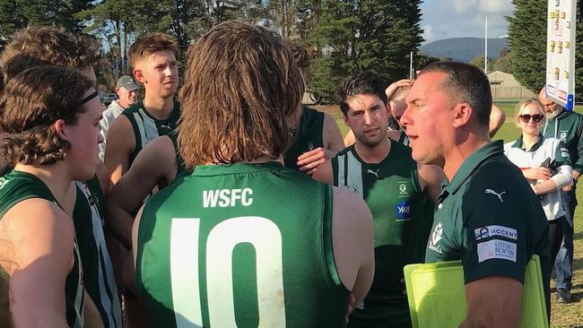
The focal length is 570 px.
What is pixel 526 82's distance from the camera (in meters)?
59.0

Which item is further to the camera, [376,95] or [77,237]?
[376,95]

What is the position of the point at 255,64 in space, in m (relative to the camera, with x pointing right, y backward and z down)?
(-0.11, -1.74, -0.31)

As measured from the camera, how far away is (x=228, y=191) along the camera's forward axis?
1696mm

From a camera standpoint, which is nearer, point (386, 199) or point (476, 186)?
point (476, 186)

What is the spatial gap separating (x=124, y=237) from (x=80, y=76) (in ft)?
3.67

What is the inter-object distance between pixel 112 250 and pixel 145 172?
48 centimetres

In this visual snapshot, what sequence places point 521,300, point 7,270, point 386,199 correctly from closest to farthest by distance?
point 7,270
point 521,300
point 386,199

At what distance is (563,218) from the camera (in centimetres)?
625

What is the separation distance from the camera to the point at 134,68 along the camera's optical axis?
459 centimetres

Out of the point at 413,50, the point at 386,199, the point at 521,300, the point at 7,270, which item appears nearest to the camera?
the point at 7,270

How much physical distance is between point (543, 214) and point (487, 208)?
1.00 ft

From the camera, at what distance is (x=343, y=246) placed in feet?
5.47

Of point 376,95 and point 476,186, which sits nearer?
point 476,186

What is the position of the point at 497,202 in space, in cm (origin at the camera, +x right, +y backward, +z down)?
(73, -204, 14)

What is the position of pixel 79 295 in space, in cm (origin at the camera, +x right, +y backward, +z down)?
(-71, -192, 44)

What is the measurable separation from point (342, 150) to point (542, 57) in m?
58.5

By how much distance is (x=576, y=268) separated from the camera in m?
7.49

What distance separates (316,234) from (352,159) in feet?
7.01

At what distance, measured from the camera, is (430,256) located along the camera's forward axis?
2367 mm

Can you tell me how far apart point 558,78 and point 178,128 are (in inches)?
218

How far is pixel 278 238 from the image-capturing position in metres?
1.63

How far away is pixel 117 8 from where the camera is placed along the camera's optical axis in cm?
6066
